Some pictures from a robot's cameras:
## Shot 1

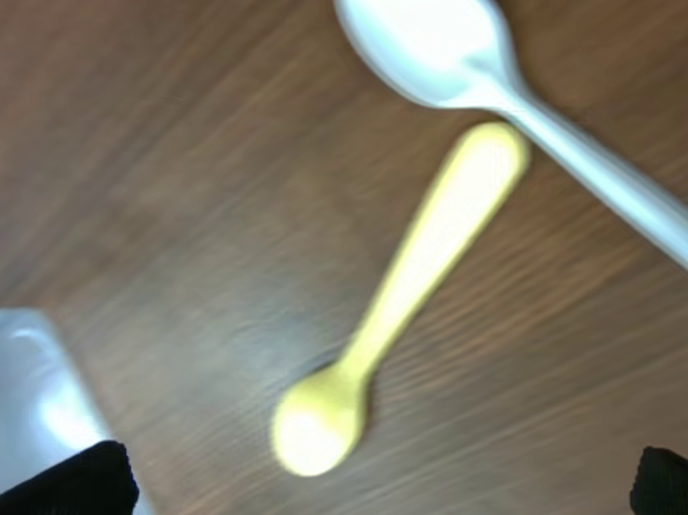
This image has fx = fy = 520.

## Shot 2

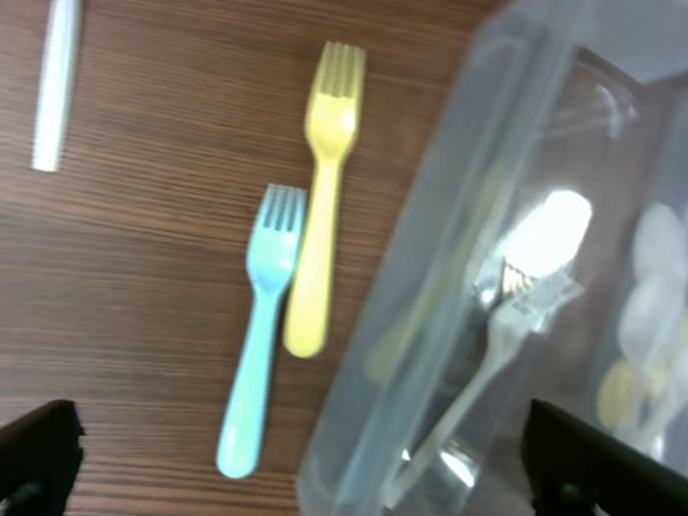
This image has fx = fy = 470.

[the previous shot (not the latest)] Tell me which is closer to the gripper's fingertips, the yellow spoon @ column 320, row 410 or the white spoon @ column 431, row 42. yellow spoon
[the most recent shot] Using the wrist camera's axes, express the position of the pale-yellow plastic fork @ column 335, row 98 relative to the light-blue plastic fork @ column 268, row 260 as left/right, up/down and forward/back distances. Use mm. right by 35; up by 83; back by 3
